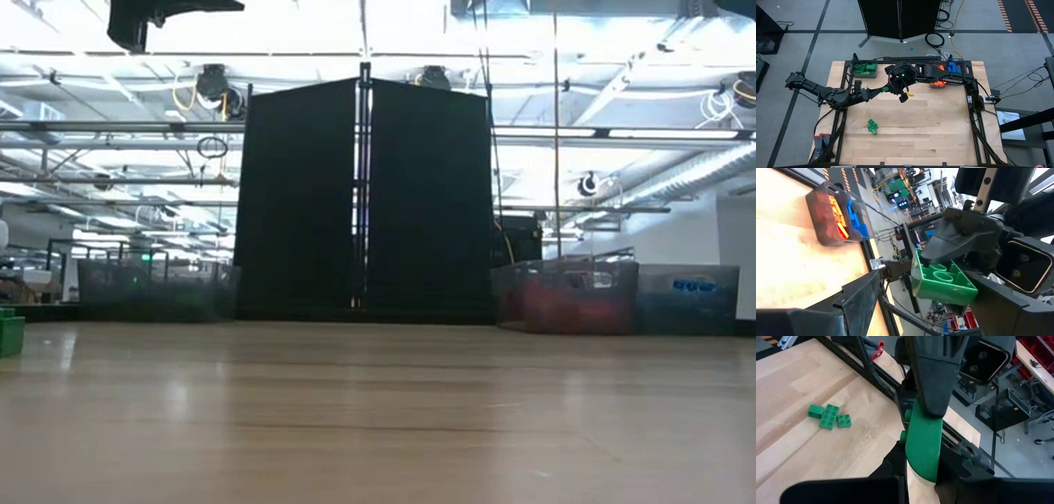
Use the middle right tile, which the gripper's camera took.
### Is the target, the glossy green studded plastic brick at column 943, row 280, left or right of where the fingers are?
Right

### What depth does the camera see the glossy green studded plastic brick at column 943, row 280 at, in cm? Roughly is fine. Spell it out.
Nine centimetres

